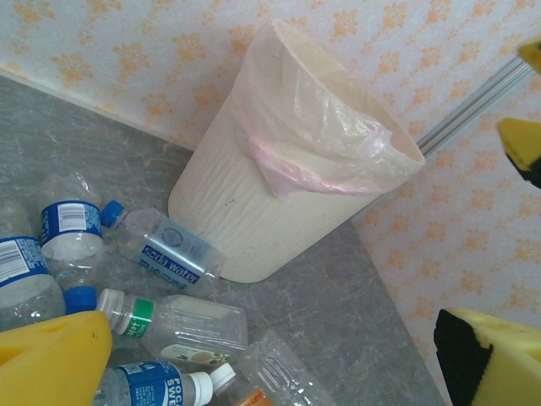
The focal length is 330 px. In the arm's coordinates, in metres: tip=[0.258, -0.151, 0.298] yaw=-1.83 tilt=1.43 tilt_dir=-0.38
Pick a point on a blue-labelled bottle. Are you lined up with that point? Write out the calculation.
Blue-labelled bottle: pixel (155, 241)
Going straight down, the gripper lands: below the image
Gap right in the image ≈ 0.006 m
Gap up in the image ≈ 0.230 m
Image right, in the arm's axes = (cos(yaw), sin(yaw)) = (cos(-1.83), sin(-1.83)) = (-0.256, -0.967)
Image up, in the arm's axes = (-sin(yaw), cos(yaw)) = (0.967, -0.256)
Move = gap right × image right + gap up × image up = 0.006 × (-0.256, -0.967) + 0.230 × (0.967, -0.256) = (0.221, -0.065) m
Goal = tip + move = (0.258, -0.151) + (0.221, -0.065) = (0.479, -0.216) m
Length of the move = √(0.221² + (-0.065)²) = 0.230 m
Lined up (within 0.02 m)? 0.230 ≥ 0.02, so no
